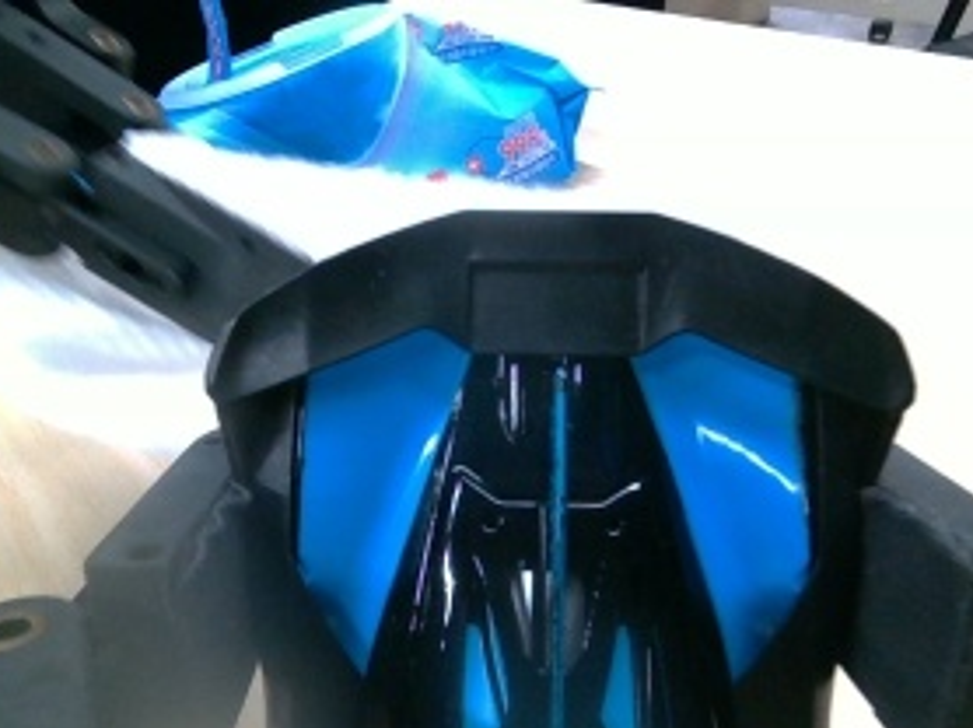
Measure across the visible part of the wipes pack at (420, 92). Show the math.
Actual size ~ 15.5 cm
Endpoints: (205, 64), (580, 114)
Size in pixels = sqrt((580 - 205)**2 + (114 - 64)**2) = 378 px
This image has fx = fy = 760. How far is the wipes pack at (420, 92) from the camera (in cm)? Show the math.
Depth = focal length * actual size / size in pixels = 760 * 15.5 / 378 = 31.2 cm
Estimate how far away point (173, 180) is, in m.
0.133
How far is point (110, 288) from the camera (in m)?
0.143
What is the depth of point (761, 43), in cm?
41.9
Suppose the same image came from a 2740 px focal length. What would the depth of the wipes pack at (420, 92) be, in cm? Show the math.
Depth = focal length * actual size / size in pixels = 2740 * 15.5 / 378 = 112.4 cm
